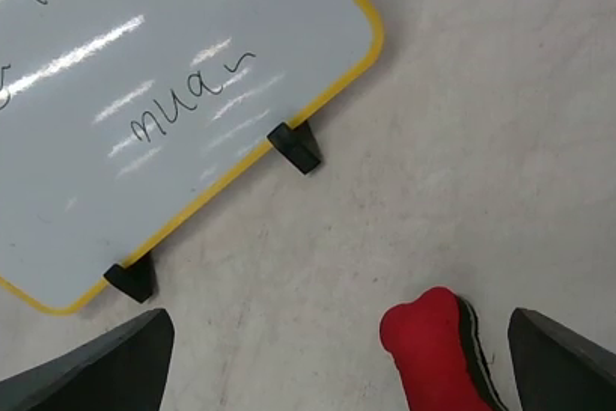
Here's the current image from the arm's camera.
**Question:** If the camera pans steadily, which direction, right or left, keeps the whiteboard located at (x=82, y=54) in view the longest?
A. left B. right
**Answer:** A

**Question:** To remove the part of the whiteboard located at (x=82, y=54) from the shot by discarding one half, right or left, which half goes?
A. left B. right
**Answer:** A

